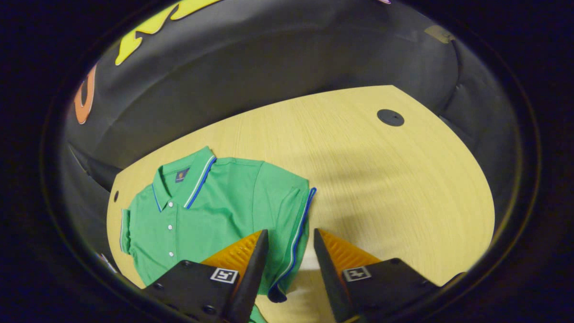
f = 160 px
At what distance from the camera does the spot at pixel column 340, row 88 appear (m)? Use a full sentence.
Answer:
Looking through the camera, the spot at pixel column 340, row 88 is about 0.335 meters away.
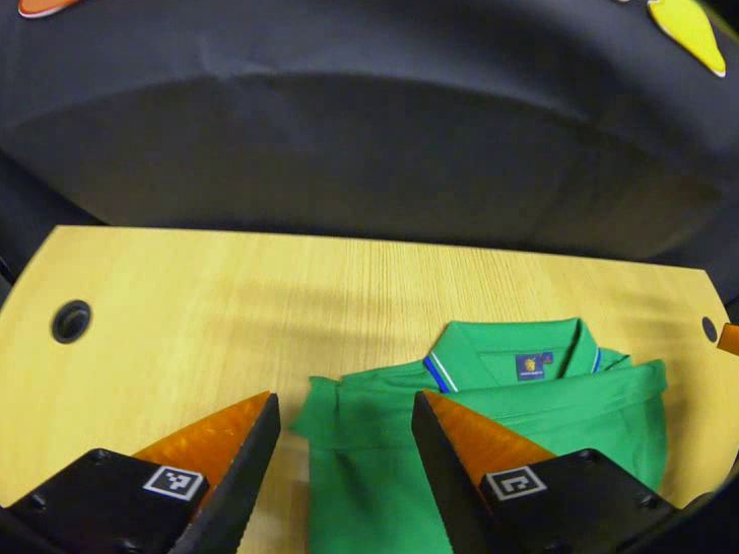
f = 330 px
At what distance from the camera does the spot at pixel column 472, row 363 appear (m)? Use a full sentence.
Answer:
Looking through the camera, the spot at pixel column 472, row 363 is about 0.224 meters away.
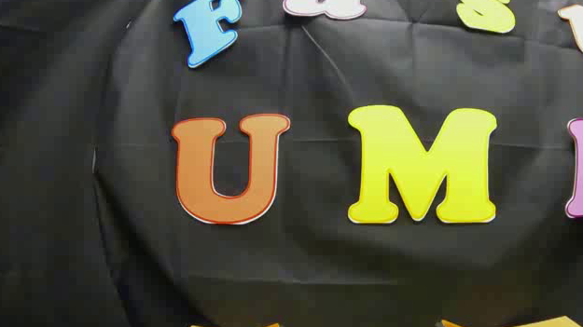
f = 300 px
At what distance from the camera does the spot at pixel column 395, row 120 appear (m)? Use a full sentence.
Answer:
Looking through the camera, the spot at pixel column 395, row 120 is about 0.635 meters away.
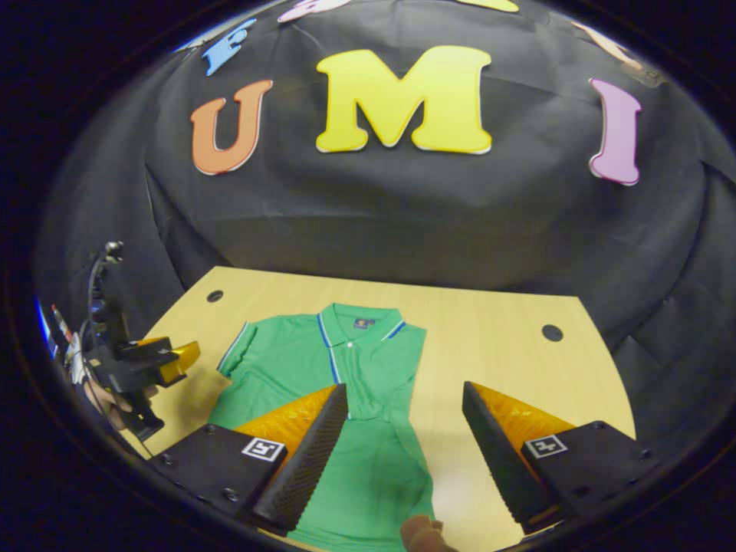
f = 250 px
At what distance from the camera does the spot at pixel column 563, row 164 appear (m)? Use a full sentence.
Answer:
Looking through the camera, the spot at pixel column 563, row 164 is about 0.329 meters away.
